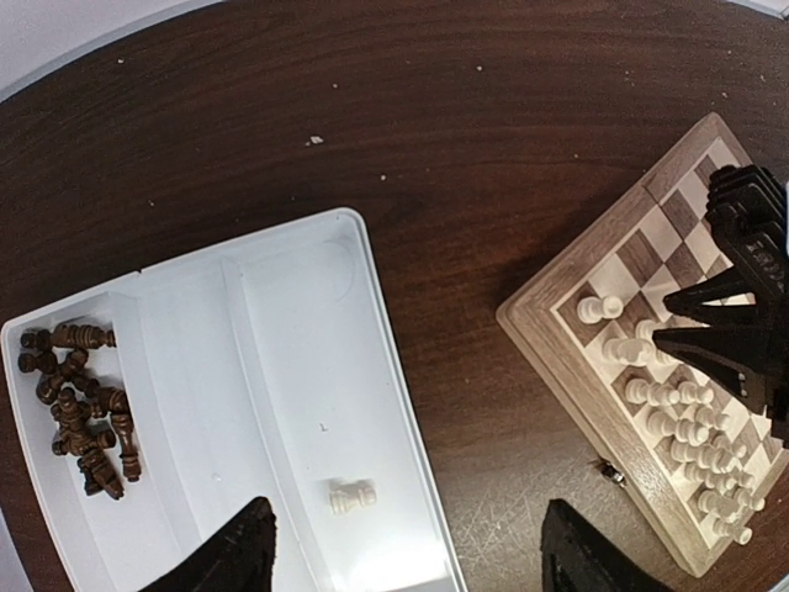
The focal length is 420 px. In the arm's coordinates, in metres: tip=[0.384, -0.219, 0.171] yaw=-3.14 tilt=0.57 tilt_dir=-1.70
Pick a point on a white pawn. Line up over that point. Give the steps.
White pawn: at (593, 308)
Spot straight below the gripper: (389, 430)
Offset right in the image ~ 0.120 m
Offset up in the image ~ 0.073 m
Image right, in the arm's axes = (cos(yaw), sin(yaw)) = (cos(-3.14), sin(-3.14)) = (-1.000, -0.002)
Image up, in the arm's axes = (-sin(yaw), cos(yaw)) = (0.002, -1.000)
Move = offset right * image right + offset up * image up = 0.120 * (-1.000, -0.002) + 0.073 * (0.002, -1.000) = (-0.120, -0.073) m
New position = tip + move = (0.384, -0.219) + (-0.120, -0.073) = (0.264, -0.292) m
Length of the move = sqrt((-0.120)**2 + (-0.073)**2) = 0.140 m
Lined up before moving (within 0.02 m)? 0.140 >= 0.02, so no
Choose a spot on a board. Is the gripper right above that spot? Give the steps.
Board: at (650, 247)
Spot straight below the gripper: (389, 430)
Offset right in the image ~ 0.176 m
Offset up in the image ~ 0.118 m
Image right, in the arm's axes = (cos(yaw), sin(yaw)) = (cos(-3.14), sin(-3.14)) = (-1.000, -0.002)
Image up, in the arm's axes = (-sin(yaw), cos(yaw)) = (0.002, -1.000)
Move = offset right * image right + offset up * image up = 0.176 * (-1.000, -0.002) + 0.118 * (0.002, -1.000) = (-0.176, -0.118) m
New position = tip + move = (0.384, -0.219) + (-0.176, -0.118) = (0.208, -0.337) m
Length of the move = sqrt((-0.176)**2 + (-0.118)**2) = 0.212 m
Lined up (within 0.02 m)? 0.212 >= 0.02, so no
